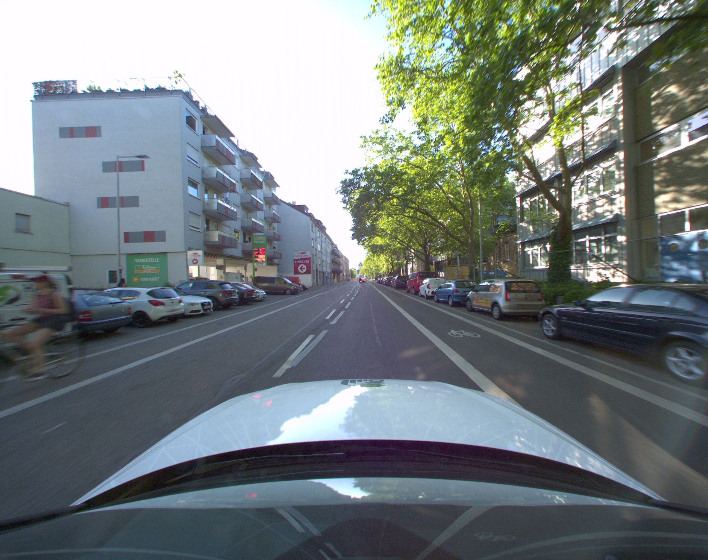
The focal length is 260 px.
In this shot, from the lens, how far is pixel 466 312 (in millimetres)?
10923

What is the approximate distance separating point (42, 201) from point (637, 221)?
37853 mm

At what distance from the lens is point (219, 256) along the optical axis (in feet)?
89.0

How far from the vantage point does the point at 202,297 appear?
12677 millimetres

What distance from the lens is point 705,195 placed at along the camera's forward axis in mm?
10596

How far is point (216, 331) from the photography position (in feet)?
26.6

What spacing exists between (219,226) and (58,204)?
1107cm

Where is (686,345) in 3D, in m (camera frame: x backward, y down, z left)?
(-3.76, 0.94, -4.66)

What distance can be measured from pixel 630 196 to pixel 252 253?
29.7m

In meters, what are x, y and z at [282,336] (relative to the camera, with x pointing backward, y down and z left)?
(-6.96, 1.49, 2.02)

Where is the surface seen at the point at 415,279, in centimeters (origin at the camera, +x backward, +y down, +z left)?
(-2260, 12, -485)

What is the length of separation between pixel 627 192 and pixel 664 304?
1329 centimetres

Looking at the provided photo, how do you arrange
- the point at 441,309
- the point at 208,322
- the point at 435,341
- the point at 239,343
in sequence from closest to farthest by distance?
1. the point at 435,341
2. the point at 239,343
3. the point at 208,322
4. the point at 441,309

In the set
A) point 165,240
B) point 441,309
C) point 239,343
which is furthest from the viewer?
point 165,240

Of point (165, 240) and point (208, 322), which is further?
point (165, 240)

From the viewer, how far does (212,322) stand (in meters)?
10.3

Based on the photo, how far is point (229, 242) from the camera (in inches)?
1001

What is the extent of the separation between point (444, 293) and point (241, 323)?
1032 centimetres

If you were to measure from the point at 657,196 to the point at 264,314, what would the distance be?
18.8 meters

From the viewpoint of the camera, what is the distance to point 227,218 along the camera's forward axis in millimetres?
28132

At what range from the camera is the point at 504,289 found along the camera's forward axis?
9195 millimetres

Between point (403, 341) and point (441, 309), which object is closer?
point (403, 341)

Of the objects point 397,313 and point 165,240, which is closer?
point 397,313
